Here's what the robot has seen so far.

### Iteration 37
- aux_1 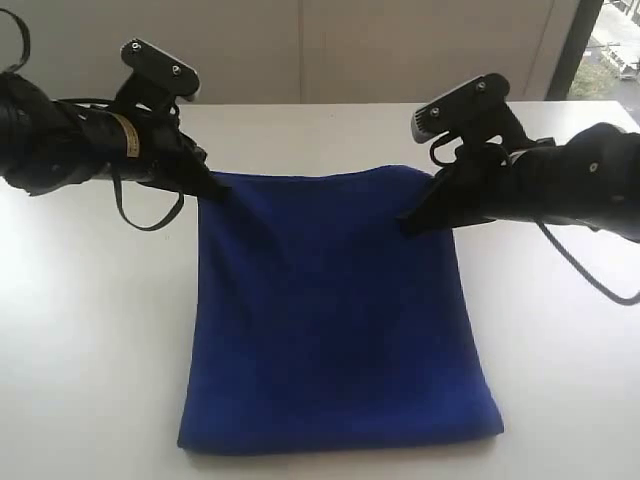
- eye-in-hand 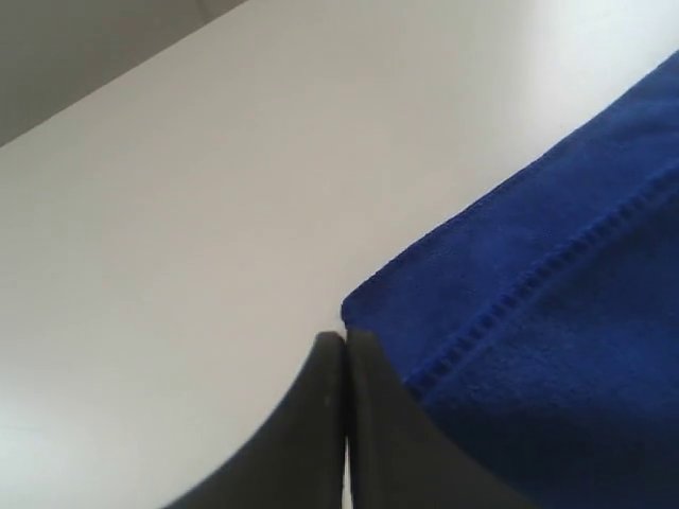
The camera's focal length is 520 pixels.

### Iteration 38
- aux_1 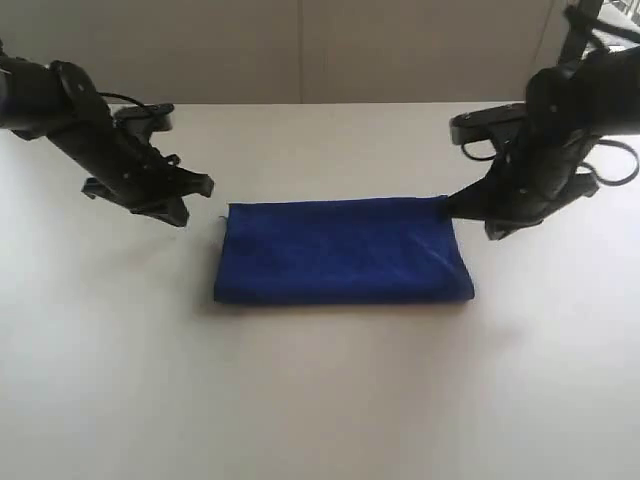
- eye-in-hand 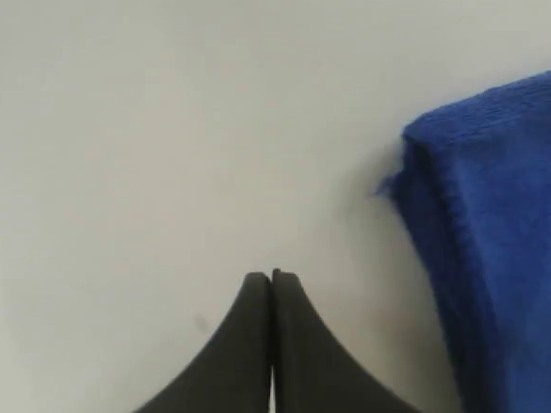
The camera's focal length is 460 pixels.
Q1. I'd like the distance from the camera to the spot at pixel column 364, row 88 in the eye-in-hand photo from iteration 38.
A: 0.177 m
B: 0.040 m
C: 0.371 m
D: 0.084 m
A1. A: 0.177 m

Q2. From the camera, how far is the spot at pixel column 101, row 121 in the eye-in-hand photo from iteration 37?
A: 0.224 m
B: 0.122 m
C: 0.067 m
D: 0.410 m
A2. D: 0.410 m

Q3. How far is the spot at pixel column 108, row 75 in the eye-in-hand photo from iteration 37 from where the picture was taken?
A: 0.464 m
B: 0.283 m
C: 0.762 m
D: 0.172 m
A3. A: 0.464 m

